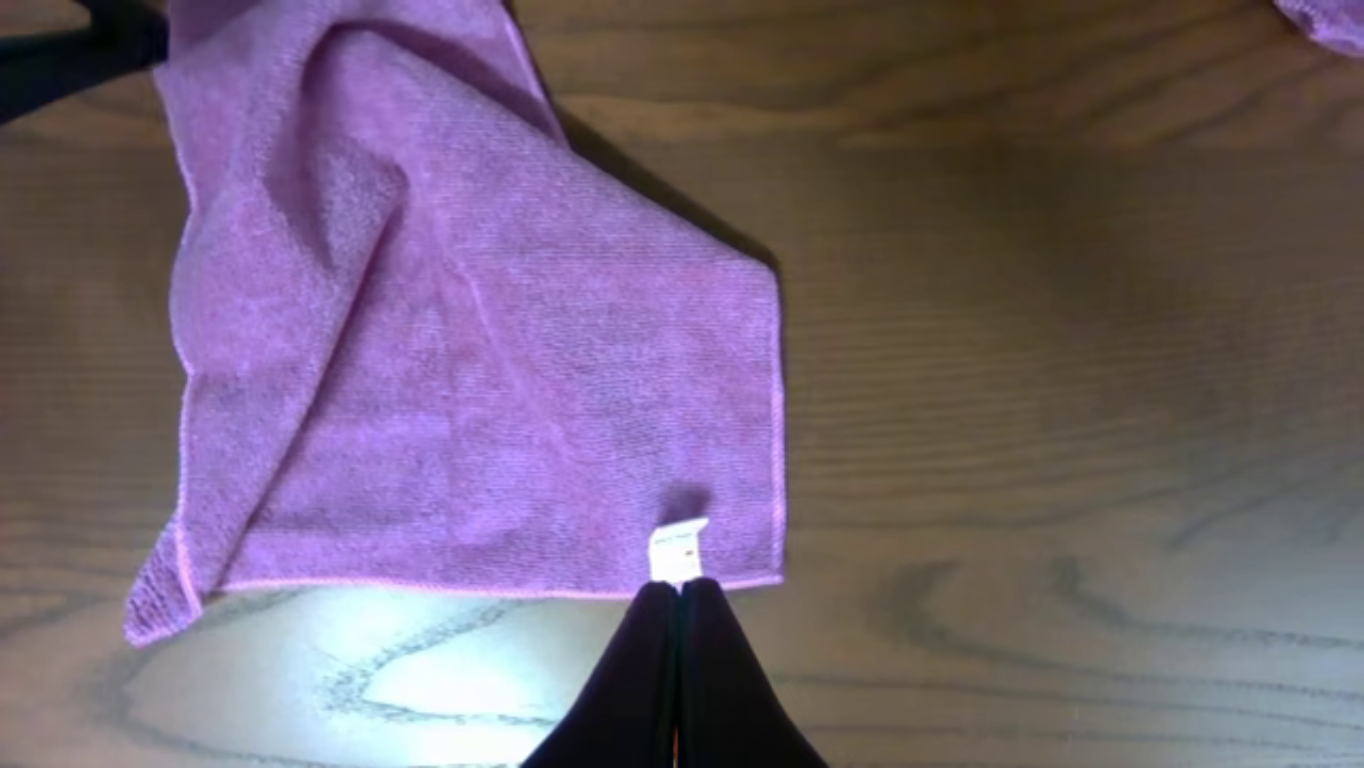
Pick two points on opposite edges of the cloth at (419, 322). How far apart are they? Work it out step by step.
True size ≈ 22.9 cm
Opposite edges: (173, 322), (776, 322)
Size in pixels = 776 - 173 = 603 px
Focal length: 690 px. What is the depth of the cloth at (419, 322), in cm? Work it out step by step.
Depth = focal length × true size / size in pixels = 690 × 22.9 / 603 = 26.2 cm
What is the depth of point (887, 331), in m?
0.295
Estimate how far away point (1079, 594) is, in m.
0.306
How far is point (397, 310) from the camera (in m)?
0.274
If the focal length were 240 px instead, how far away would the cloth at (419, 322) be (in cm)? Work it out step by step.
Depth = focal length × true size / size in pixels = 240 × 22.9 / 603 = 9.1 cm
